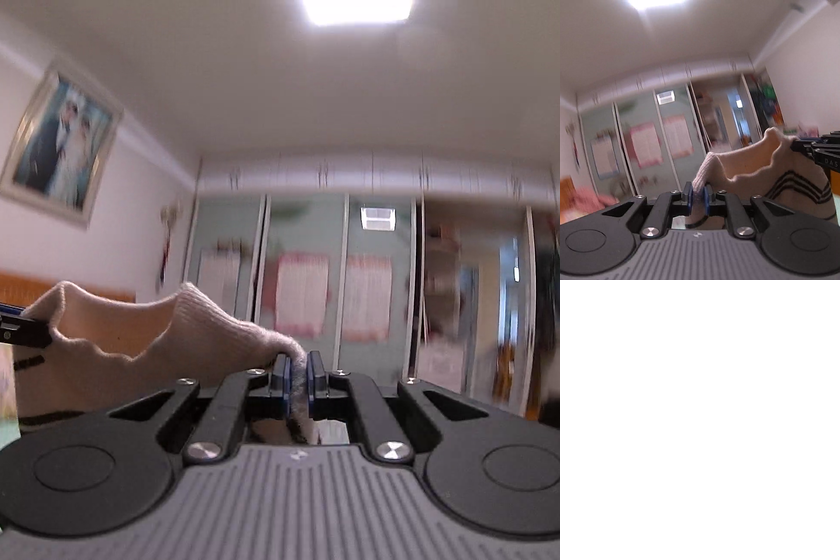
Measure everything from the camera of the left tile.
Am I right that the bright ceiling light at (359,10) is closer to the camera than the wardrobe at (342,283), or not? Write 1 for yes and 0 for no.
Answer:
1
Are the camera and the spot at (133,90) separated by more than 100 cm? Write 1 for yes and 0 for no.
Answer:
1
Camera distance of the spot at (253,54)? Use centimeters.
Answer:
173.8 cm
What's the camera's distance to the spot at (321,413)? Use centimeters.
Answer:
9.4 cm
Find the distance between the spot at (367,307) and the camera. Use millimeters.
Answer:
2423 mm
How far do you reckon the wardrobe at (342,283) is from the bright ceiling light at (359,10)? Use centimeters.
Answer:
195.4 cm
